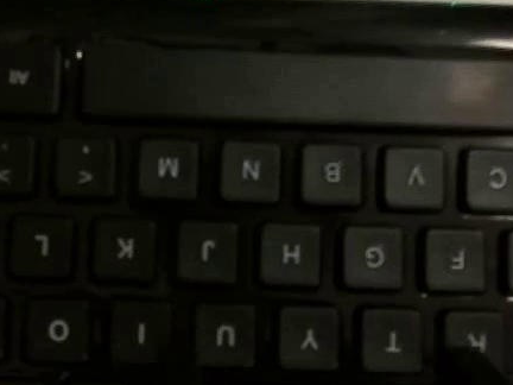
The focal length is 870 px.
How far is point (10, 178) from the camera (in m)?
0.20
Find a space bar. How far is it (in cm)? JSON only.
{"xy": [321, 89], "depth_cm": 20.1}
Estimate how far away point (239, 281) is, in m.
0.20
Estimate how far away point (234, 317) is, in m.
0.20
